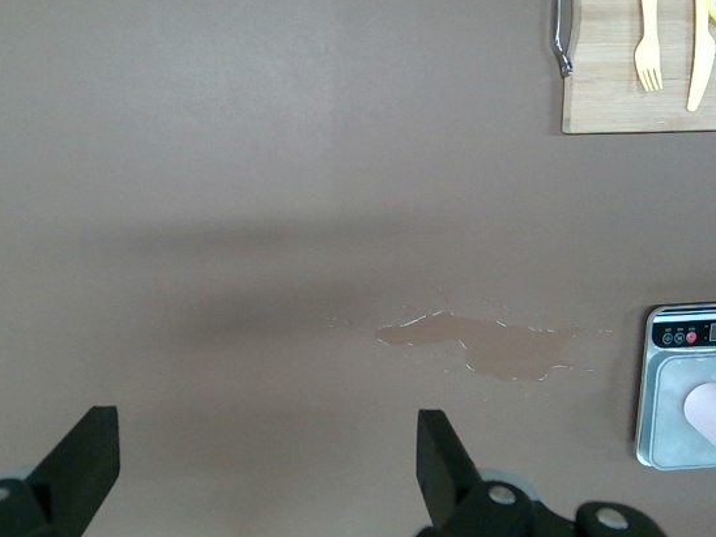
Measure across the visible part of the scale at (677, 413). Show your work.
Actual size ≈ 19.9 cm
Edges: (676, 306), (676, 469)
Size in pixels = 469 - 306 = 163 px
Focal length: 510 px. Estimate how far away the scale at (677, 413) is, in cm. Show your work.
Distance = focal length · actual size / size in pixels = 510 · 19.9 / 163 = 62.3 cm
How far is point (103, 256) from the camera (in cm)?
54.0
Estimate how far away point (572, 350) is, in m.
0.60
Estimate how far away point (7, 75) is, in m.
0.50
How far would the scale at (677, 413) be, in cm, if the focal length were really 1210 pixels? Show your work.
Distance = focal length · actual size / size in pixels = 1210 · 19.9 / 163 = 147.7 cm
